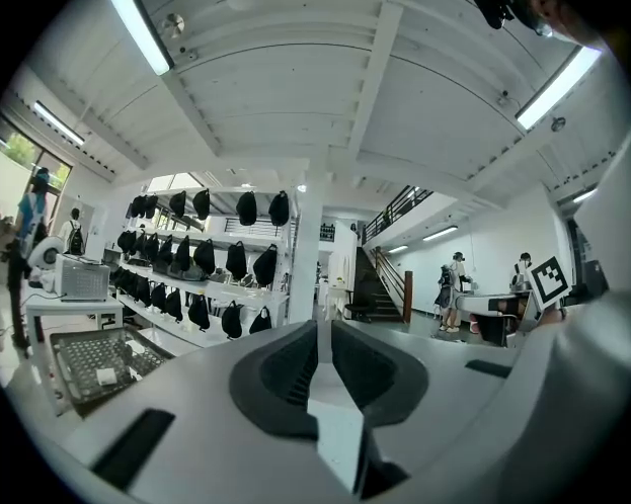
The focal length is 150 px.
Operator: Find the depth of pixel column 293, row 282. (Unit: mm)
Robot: 1464 mm
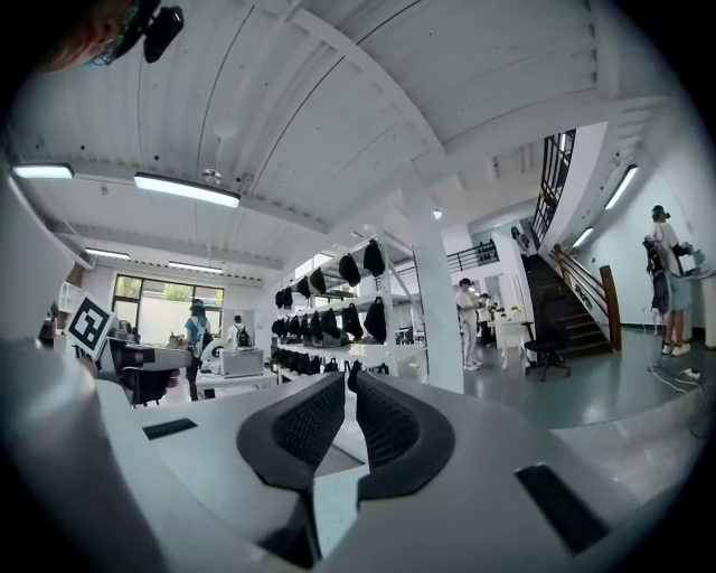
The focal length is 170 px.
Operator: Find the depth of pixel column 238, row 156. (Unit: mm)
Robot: 1235 mm
